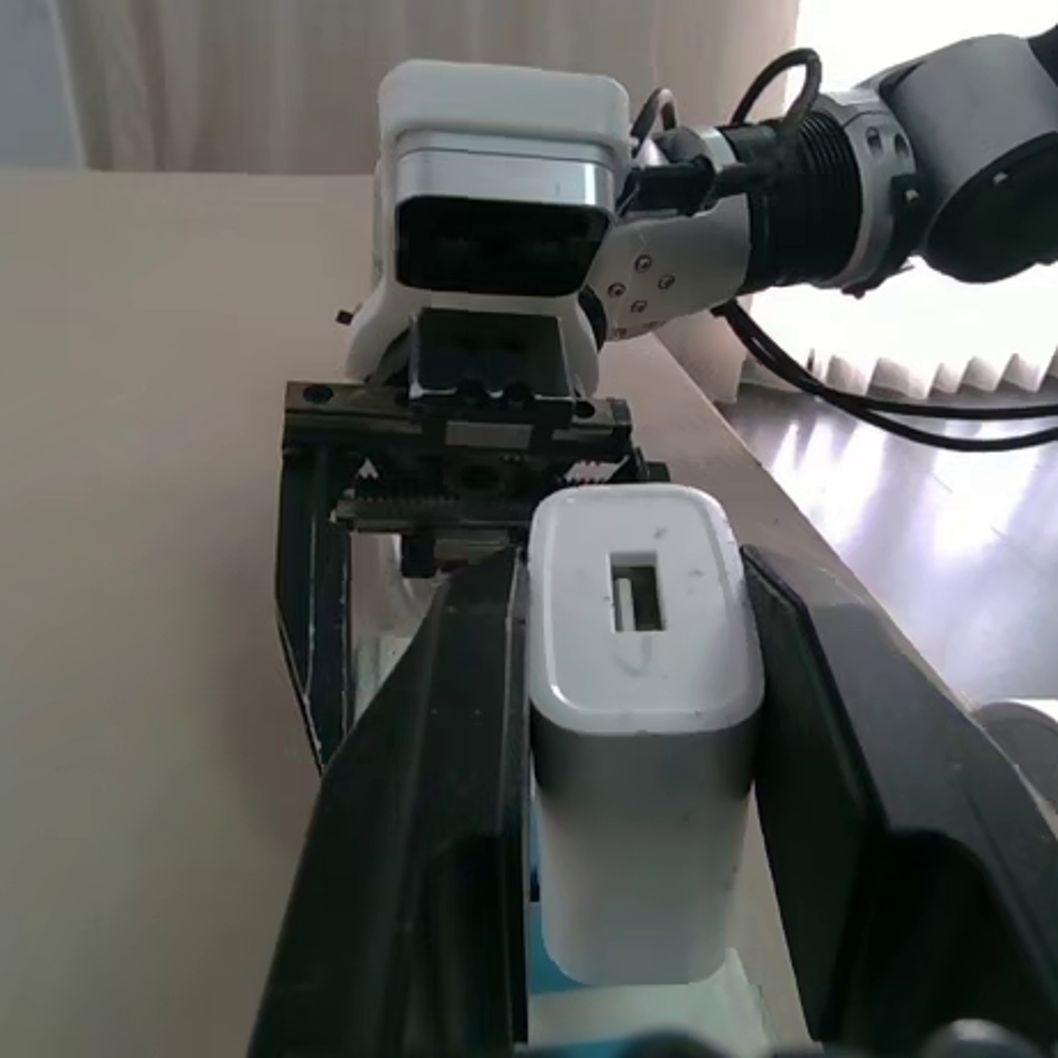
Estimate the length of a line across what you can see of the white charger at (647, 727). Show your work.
Physical span ≈ 5.8 cm
Edges: (634, 486), (662, 983)
Span in the image = √((662 - 634)² + (983 - 486)²) = 498 px
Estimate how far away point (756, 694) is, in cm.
8.2
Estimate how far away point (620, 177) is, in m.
0.179
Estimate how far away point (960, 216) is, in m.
0.296
